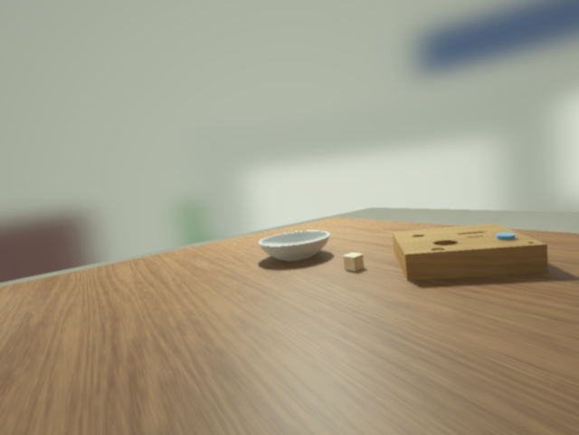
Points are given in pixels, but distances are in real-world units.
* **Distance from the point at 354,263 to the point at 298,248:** 13.8 centimetres
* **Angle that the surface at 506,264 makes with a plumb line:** 0°
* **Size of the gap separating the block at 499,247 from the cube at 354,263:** 6.6 centimetres
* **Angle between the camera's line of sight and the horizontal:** 7°
